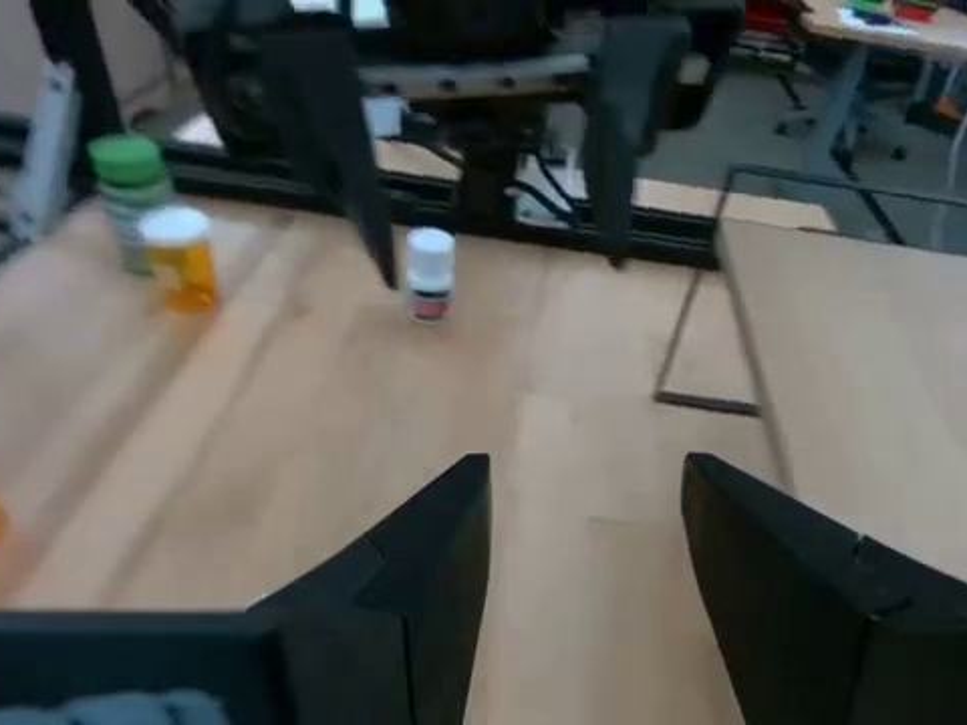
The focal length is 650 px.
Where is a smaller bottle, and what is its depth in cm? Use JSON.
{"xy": [432, 244], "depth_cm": 47.2}
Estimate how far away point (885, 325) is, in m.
0.32
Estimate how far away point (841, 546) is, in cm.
7.1
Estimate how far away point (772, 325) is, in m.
0.31
